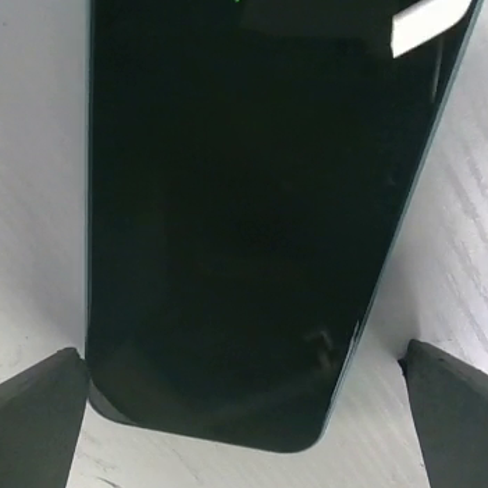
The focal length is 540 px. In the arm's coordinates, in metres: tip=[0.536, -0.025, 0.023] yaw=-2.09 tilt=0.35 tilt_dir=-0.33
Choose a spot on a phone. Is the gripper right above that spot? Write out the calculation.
Phone: pixel (270, 82)
Where the gripper would land: (244, 352)
Offset right in the image ≈ 0.006 m
Offset up in the image ≈ 0.072 m
Image right, in the arm's axes = (cos(yaw), sin(yaw)) = (cos(-2.09), sin(-2.09)) = (-0.496, -0.868)
Image up, in the arm's axes = (-sin(yaw), cos(yaw)) = (0.868, -0.496)
Move = offset right * image right + offset up * image up = 0.006 * (-0.496, -0.868) + 0.072 * (0.868, -0.496) = (0.060, -0.041) m
New position = tip + move = (0.536, -0.025) + (0.060, -0.041) = (0.596, -0.066) m
Length of the move = sqrt(0.060^2 + (-0.041)^2) = 0.073 m
Lined up (within 0.02 m)? 0.073 >= 0.02, so no
